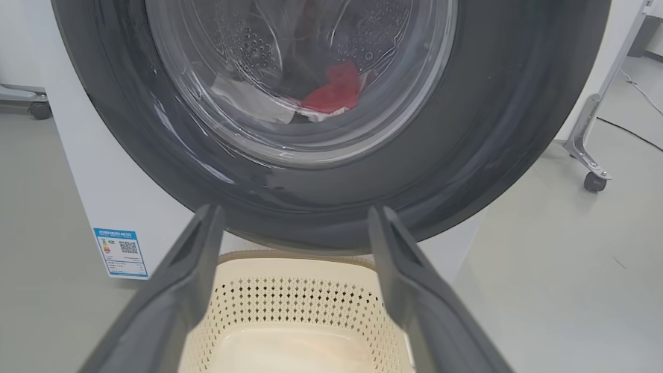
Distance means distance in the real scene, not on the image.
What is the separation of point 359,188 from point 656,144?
1660 mm

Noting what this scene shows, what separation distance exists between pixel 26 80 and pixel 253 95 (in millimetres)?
980

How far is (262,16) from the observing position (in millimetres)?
446

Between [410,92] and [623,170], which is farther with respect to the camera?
[623,170]

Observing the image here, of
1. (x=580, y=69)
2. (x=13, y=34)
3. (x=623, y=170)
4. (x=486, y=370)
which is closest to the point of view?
(x=486, y=370)

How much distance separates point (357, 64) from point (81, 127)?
0.361 meters

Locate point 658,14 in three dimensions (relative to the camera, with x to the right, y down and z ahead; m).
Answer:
(2.414, -1.271, 2.741)

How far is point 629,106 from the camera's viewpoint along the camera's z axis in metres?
1.869

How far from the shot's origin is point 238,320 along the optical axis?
57.6cm

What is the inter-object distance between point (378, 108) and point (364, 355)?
38.1 centimetres

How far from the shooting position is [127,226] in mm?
533

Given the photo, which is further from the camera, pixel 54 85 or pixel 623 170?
pixel 623 170

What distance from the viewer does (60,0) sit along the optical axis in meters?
0.322

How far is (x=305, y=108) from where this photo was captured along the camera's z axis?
1.641 feet

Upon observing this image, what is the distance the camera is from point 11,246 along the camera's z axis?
0.662 meters

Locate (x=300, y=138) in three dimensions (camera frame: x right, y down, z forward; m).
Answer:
(-0.041, -0.062, 0.475)

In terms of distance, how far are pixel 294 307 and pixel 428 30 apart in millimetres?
445

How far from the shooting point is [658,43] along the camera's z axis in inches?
110.15

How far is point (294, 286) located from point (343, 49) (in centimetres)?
35.6

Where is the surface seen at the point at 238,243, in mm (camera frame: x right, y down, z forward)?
(-142, 88, 549)

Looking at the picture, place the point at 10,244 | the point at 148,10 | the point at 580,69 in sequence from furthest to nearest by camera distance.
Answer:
the point at 10,244 → the point at 148,10 → the point at 580,69

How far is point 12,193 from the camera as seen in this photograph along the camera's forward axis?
0.787m
